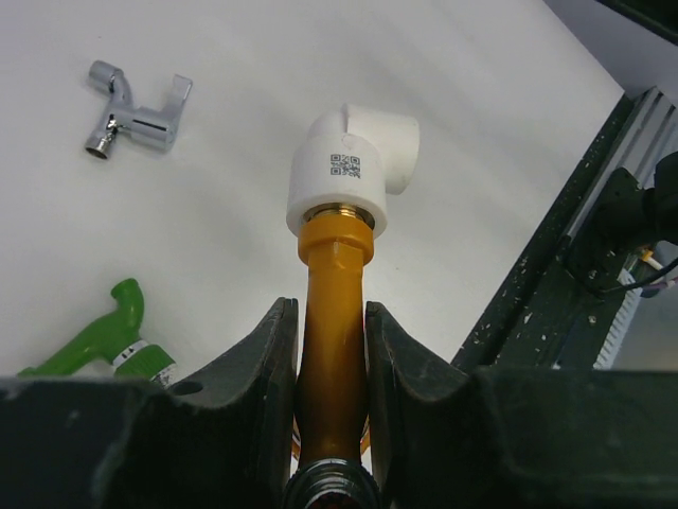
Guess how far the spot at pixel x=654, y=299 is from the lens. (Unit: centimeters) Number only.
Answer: 52.7
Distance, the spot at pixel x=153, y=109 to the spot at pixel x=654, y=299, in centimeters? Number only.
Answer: 61.4
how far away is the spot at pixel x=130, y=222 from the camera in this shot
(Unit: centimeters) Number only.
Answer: 33.2
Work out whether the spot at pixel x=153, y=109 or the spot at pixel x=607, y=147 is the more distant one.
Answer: spot at pixel x=607, y=147
